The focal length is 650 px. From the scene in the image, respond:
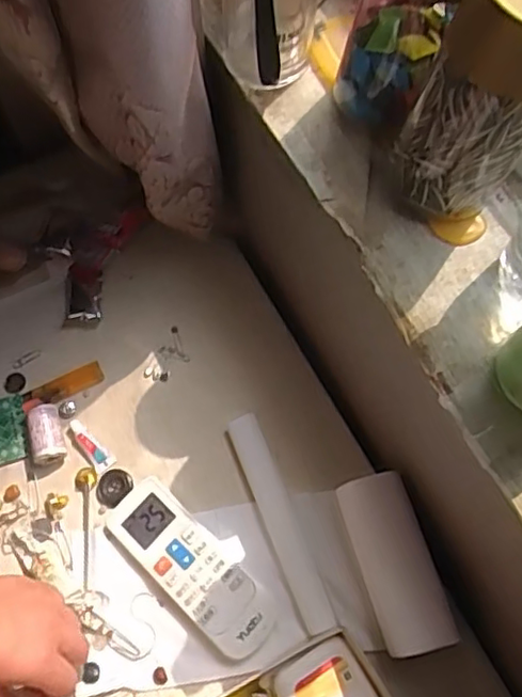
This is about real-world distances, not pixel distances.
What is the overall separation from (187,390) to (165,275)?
116 millimetres

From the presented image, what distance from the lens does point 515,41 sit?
1.053ft

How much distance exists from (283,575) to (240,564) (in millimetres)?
36

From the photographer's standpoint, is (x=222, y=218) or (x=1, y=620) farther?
(x=222, y=218)

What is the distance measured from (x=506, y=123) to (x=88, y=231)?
1.340 feet

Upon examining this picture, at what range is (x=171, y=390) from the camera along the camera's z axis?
1.926 ft

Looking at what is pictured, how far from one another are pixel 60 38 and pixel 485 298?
318mm

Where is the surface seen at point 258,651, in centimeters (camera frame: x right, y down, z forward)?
(-0.3, 22.8, 50.9)

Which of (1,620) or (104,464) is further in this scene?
(104,464)

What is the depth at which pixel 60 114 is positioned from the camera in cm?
46.5

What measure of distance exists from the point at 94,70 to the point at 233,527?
0.37 meters

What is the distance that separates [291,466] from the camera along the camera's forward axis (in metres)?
0.56

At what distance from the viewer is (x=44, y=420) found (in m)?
0.54

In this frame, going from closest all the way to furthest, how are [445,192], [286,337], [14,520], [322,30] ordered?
1. [445,192]
2. [322,30]
3. [14,520]
4. [286,337]

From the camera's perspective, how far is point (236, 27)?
46.6 centimetres

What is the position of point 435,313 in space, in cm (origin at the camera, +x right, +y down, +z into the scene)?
(10.6, -2.2, 40.3)

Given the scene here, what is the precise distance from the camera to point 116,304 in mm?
613

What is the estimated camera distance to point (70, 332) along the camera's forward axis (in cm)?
60.2

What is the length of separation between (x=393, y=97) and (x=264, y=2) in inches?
4.15

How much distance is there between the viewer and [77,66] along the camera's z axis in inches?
16.59

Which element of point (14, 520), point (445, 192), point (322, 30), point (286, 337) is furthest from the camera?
point (286, 337)

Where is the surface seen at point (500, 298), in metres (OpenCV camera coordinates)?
(0.149, -0.032, 0.413)
